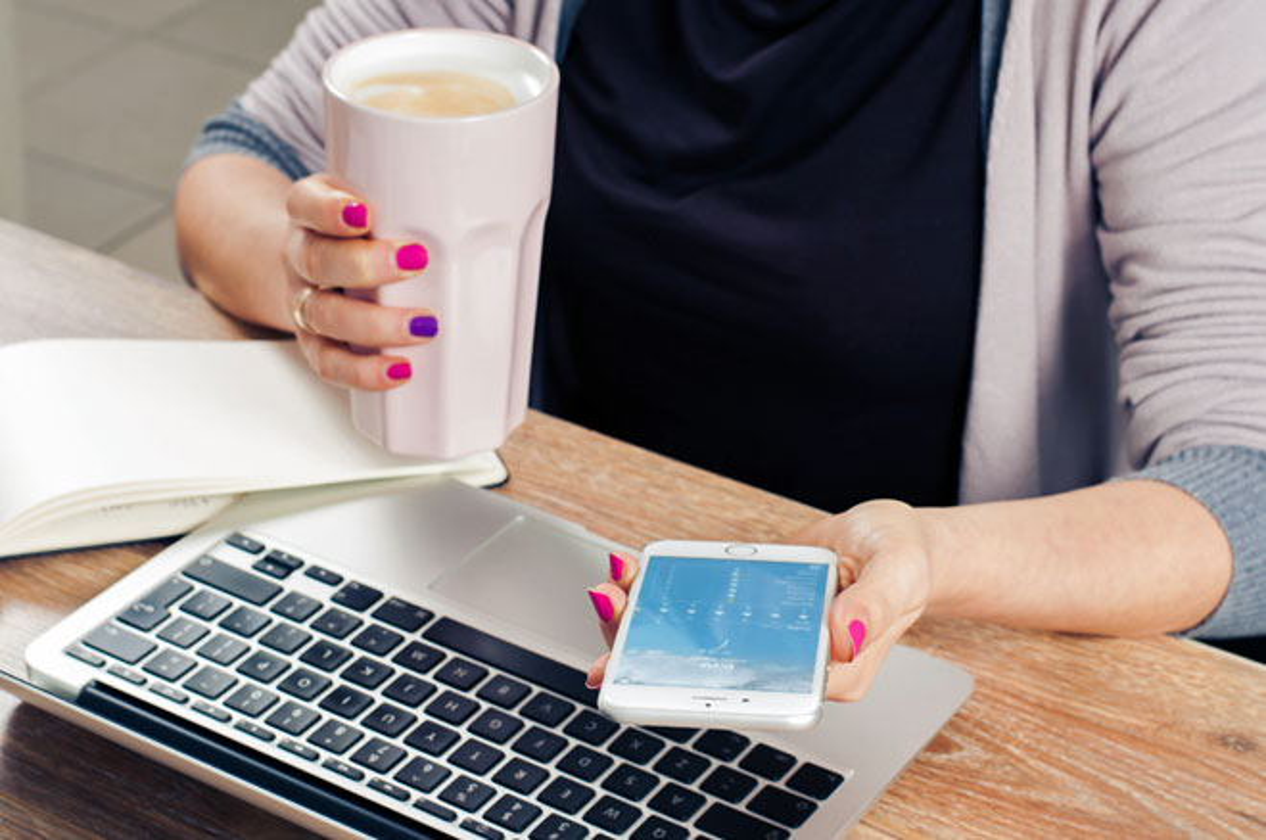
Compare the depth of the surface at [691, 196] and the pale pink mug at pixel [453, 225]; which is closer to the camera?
The pale pink mug at pixel [453, 225].
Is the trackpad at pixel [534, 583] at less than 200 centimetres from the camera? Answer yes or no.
Yes.
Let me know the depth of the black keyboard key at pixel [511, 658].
Roughly 80.1 centimetres.
